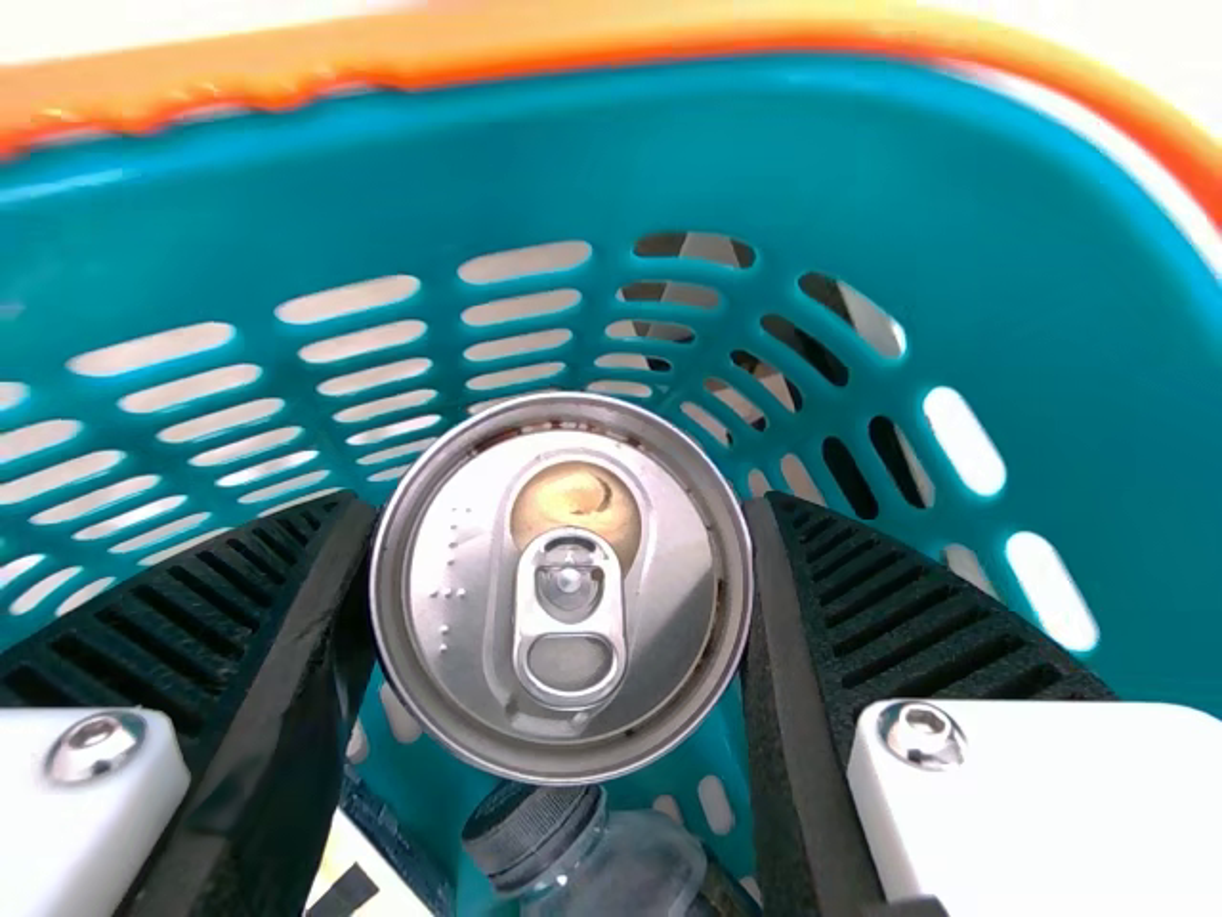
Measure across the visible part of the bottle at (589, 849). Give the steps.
Real size ≈ 6.7 cm
Edge pixels: (466, 849), (705, 849)
Size in the image = 705 - 466 = 239 px
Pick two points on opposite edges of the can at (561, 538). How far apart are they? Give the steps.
Real size ≈ 5.6 cm
Edge pixels: (561, 394), (561, 782)
Size in the image = 782 - 394 = 388 px
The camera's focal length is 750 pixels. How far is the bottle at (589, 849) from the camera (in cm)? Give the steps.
Distance = focal length · real size / size in the image = 750 · 6.7 / 239 = 21.0 cm
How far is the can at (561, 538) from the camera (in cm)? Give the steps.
Distance = focal length · real size / size in the image = 750 · 5.6 / 388 = 10.8 cm
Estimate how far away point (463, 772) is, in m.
0.250
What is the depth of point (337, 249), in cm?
12.1
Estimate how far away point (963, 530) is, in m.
0.147
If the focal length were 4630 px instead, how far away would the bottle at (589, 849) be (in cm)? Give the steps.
Distance = focal length · real size / size in the image = 4630 · 6.7 / 239 = 129.8 cm
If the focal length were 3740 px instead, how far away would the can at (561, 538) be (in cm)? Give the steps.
Distance = focal length · real size / size in the image = 3740 · 5.6 / 388 = 54.0 cm
